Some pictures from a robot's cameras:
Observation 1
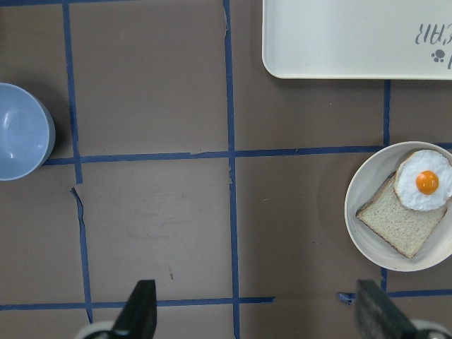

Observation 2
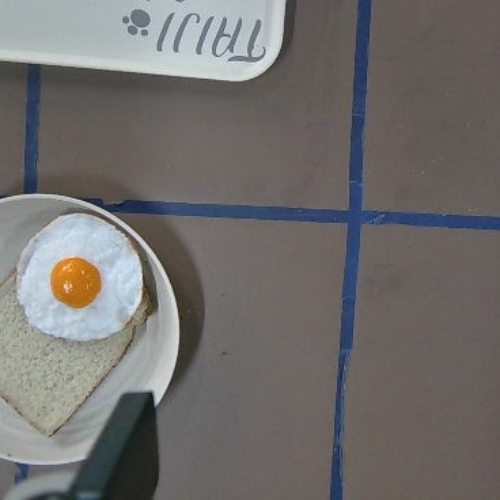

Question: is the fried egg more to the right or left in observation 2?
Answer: left

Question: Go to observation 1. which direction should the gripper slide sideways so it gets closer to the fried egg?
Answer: right

